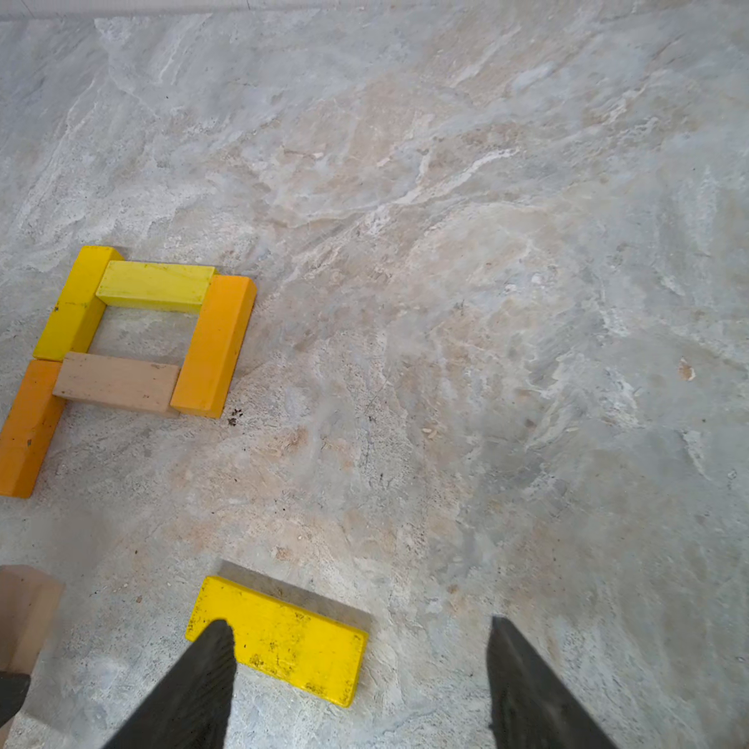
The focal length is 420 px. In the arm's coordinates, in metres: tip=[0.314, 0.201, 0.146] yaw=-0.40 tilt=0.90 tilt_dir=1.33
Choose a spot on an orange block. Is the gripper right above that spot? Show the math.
Orange block: pixel (15, 461)
Going straight down, the gripper lands at: (405, 616)
Error right in the picture ≈ -0.250 m
Error up in the picture ≈ 0.083 m
Picture right, in the arm's axes = (cos(yaw), sin(yaw)) = (cos(-0.40), sin(-0.40)) = (0.921, -0.389)
Picture up, in the arm's axes = (-sin(yaw), cos(yaw)) = (0.389, 0.921)
Move = error right × picture right + error up × picture up = -0.250 × (0.921, -0.389) + 0.083 × (0.389, 0.921) = (-0.198, 0.174) m
New position = tip + move = (0.314, 0.201) + (-0.198, 0.174) = (0.116, 0.375) m
Length of the move = √((-0.198)² + 0.174²) = 0.264 m
Lined up (within 0.02 m)? 0.264 ≥ 0.02, so no
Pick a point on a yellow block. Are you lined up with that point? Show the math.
Yellow block: pixel (290, 643)
Going straight down, the gripper lands at: (405, 616)
Error right in the picture ≈ -0.056 m
Error up in the picture ≈ -0.012 m
Picture right, in the arm's axes = (cos(yaw), sin(yaw)) = (cos(-0.40), sin(-0.40)) = (0.921, -0.389)
Picture up, in the arm's axes = (-sin(yaw), cos(yaw)) = (0.389, 0.921)
Move = error right × picture right + error up × picture up = -0.056 × (0.921, -0.389) + (-0.012) × (0.389, 0.921) = (-0.056, 0.011) m
New position = tip + move = (0.314, 0.201) + (-0.056, 0.011) = (0.258, 0.212) m
Length of the move = √((-0.056)² + 0.011²) = 0.057 m
Lined up (within 0.02 m)? 0.057 ≥ 0.02, so no
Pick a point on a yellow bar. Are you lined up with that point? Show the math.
Yellow bar: pixel (165, 287)
Going straight down, the gripper lands at: (405, 616)
Error right in the picture ≈ -0.162 m
Error up in the picture ≈ 0.199 m
Picture right, in the arm's axes = (cos(yaw), sin(yaw)) = (cos(-0.40), sin(-0.40)) = (0.921, -0.389)
Picture up, in the arm's axes = (-sin(yaw), cos(yaw)) = (0.389, 0.921)
Move = error right × picture right + error up × picture up = -0.162 × (0.921, -0.389) + 0.199 × (0.389, 0.921) = (-0.072, 0.246) m
New position = tip + move = (0.314, 0.201) + (-0.072, 0.246) = (0.242, 0.447) m
Length of the move = √((-0.072)² + 0.246²) = 0.256 m
Lined up (within 0.02 m)? 0.256 ≥ 0.02, so no
